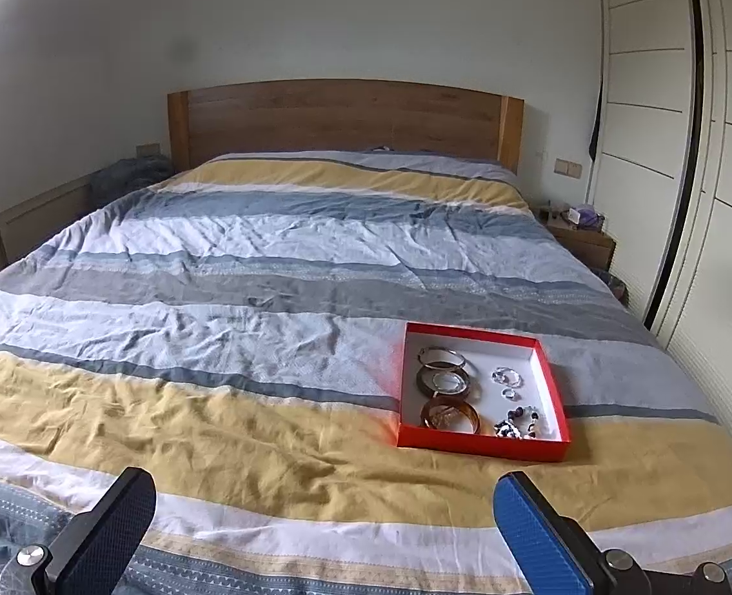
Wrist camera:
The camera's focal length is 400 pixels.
Report the depth value at the point at (485, 575).

0.271 m

depth of the point at (229, 228)

1.072 m

Calculate the distance from the point at (371, 584) to the point at (520, 168).

2.145 m

